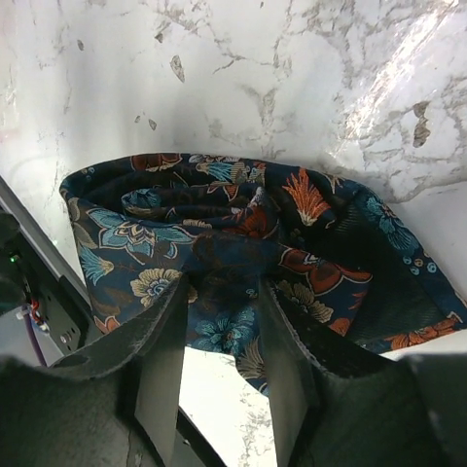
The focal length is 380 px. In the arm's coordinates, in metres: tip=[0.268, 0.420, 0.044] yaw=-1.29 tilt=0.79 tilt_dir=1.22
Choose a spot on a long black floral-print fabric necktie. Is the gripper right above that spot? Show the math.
Long black floral-print fabric necktie: at (224, 221)
Going straight down, the gripper lands at: (223, 287)
Offset right in the image: about 0.001 m
Offset up in the image: about 0.028 m
Image right, in the arm's axes = (cos(yaw), sin(yaw)) = (cos(-1.29), sin(-1.29)) = (0.277, -0.961)
Image up, in the arm's axes = (-sin(yaw), cos(yaw)) = (0.961, 0.277)
Move = offset right * image right + offset up * image up = 0.001 * (0.277, -0.961) + 0.028 * (0.961, 0.277) = (0.027, 0.007) m
New position = tip + move = (0.268, 0.420) + (0.027, 0.007) = (0.295, 0.427) m
Length of the move = sqrt(0.027^2 + 0.007^2) = 0.028 m
Lined up (within 0.02 m)? 0.028 >= 0.02, so no
